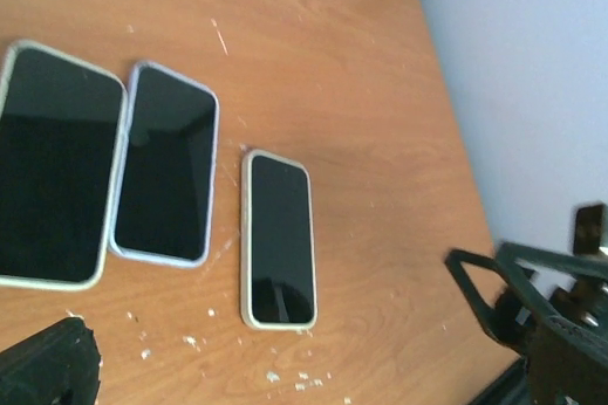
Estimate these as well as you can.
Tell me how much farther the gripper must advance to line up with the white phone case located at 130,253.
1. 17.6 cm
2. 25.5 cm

1. 17.6 cm

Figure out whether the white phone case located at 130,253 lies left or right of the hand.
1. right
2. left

2. left

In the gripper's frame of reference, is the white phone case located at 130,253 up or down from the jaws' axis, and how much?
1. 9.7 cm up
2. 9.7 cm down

2. 9.7 cm down

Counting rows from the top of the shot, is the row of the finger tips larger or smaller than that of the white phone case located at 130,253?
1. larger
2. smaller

1. larger

